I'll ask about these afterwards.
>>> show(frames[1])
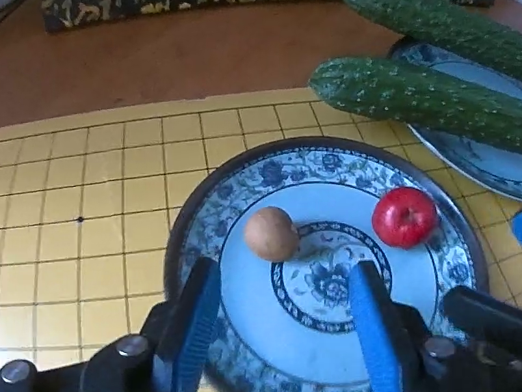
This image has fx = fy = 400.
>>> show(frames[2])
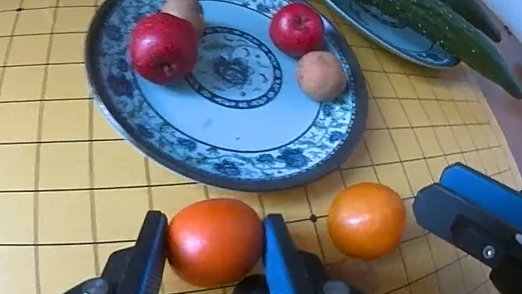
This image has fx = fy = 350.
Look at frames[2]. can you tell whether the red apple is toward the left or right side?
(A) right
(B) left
B
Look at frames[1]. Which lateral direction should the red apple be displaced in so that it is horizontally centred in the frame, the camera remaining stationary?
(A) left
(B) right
A
